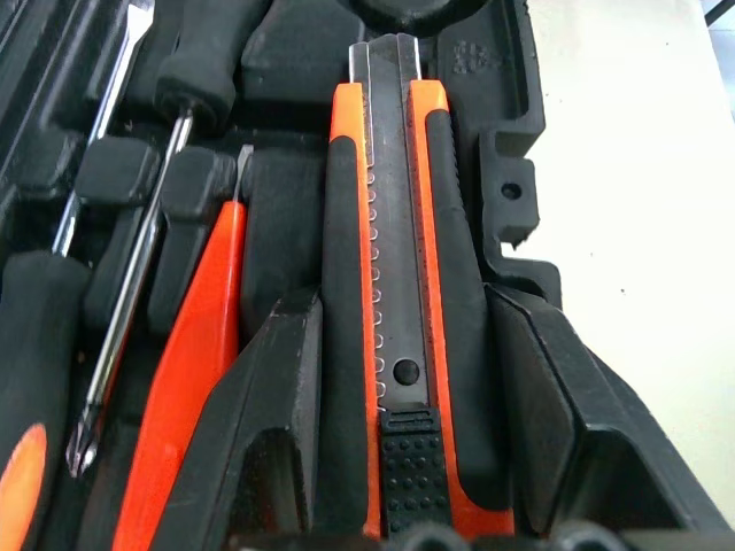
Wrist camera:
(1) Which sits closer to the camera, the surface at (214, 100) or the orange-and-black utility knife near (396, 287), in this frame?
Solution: The orange-and-black utility knife near (396, 287)
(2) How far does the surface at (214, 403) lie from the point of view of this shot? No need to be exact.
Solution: About 6 cm
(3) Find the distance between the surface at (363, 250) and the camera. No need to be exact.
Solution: About 9 cm
